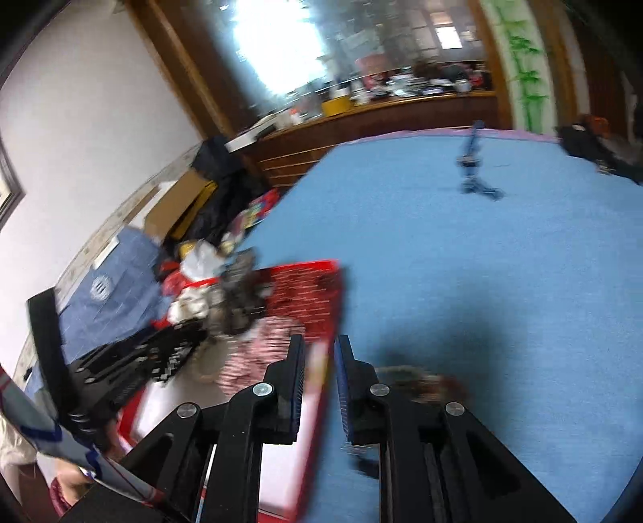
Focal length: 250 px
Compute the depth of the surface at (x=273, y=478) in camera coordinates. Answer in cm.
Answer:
About 15 cm from the camera.
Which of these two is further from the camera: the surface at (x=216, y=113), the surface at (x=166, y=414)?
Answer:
Probably the surface at (x=216, y=113).
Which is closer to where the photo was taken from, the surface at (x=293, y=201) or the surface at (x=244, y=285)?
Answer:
It looks like the surface at (x=244, y=285) is nearer.
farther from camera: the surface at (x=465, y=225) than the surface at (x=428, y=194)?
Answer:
no
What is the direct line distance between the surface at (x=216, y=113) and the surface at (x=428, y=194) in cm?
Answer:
roughly 124 cm
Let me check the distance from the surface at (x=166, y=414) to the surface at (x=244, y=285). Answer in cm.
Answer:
Estimated: 20 cm.
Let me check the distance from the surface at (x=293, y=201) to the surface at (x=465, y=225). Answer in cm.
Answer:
It's about 35 cm.
